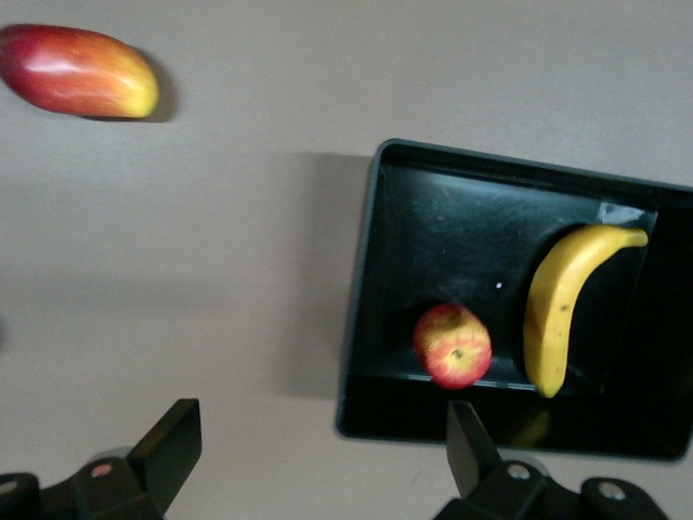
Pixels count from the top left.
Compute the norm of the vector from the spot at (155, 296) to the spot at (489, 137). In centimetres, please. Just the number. 35.8
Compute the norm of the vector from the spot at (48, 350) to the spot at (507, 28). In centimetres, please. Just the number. 53.6
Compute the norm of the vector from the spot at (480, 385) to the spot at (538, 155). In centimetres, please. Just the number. 24.7
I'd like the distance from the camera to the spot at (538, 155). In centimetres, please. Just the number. 40.4
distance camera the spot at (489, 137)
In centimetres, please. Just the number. 39.7
